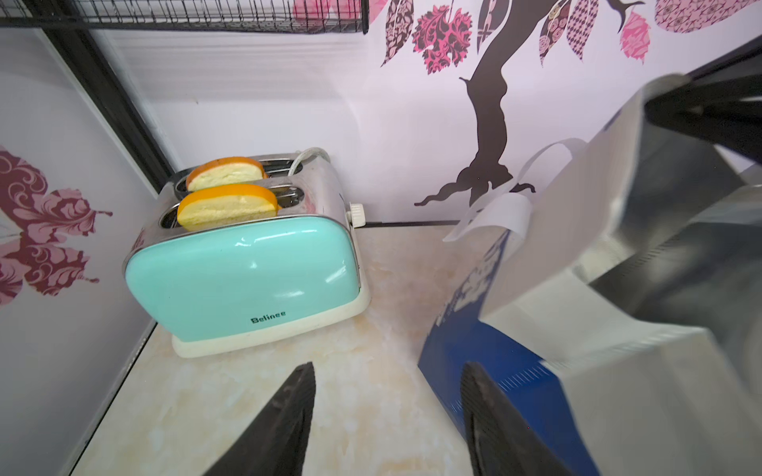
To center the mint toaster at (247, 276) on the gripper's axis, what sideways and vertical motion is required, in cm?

left 15.3 centimetres / down 9.1 centimetres

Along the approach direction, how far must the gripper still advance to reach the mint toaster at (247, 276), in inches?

roughly 7.2 inches

